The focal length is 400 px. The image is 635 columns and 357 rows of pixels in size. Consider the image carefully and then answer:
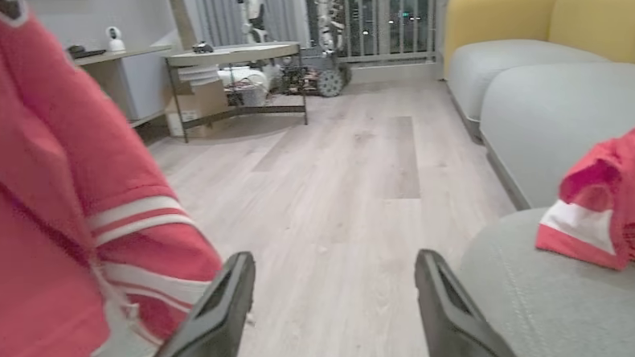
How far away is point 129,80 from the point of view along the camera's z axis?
217.9cm

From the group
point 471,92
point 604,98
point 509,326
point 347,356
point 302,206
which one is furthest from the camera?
point 471,92

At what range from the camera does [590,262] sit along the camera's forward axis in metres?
0.376

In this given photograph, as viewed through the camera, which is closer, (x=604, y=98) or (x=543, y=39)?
(x=604, y=98)

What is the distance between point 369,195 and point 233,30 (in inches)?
113.67

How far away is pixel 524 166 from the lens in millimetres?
1071

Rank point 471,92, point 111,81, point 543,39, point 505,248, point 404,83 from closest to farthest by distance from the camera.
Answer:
point 505,248 → point 471,92 → point 111,81 → point 543,39 → point 404,83

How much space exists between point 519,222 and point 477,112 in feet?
4.678

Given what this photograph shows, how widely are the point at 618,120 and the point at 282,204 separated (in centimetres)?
100.4

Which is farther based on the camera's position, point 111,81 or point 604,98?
point 111,81

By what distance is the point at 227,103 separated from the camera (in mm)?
2701

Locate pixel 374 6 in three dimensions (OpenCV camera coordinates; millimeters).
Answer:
(551, -1619, 3896)

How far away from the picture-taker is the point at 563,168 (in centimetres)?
81.4

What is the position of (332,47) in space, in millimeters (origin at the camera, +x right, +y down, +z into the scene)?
(128, -1068, 3385)

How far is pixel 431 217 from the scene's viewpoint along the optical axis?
4.108 ft

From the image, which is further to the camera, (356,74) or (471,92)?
(356,74)

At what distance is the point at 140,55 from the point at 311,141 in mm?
1048

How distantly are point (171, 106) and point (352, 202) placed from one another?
60.96 inches

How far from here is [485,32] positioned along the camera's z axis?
8.826 ft

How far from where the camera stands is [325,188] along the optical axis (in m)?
1.544

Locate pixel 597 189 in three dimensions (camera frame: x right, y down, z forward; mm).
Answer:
(258, 10, 361)

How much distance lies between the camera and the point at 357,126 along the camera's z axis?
235.8cm

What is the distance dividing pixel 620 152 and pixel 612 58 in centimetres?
178.9
